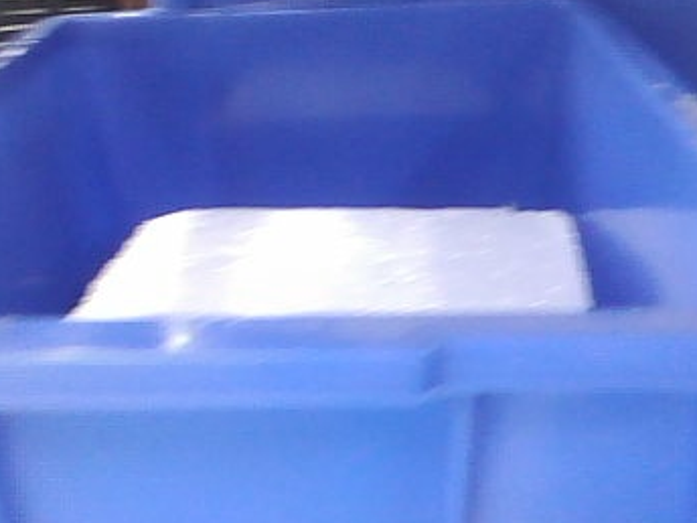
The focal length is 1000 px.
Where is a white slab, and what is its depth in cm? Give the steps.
Pixel: (337, 264)
Edge pixels: (105, 267), (585, 257)
Size in pixels = √((585 - 105)² + (267 - 257)²) = 480 px
Actual size ≈ 25.2 cm
Depth = focal length × actual size / size in pixels = 1000 × 25.2 / 480 = 52.5 cm
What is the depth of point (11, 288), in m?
0.534
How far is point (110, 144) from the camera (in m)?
0.689
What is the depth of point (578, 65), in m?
0.580
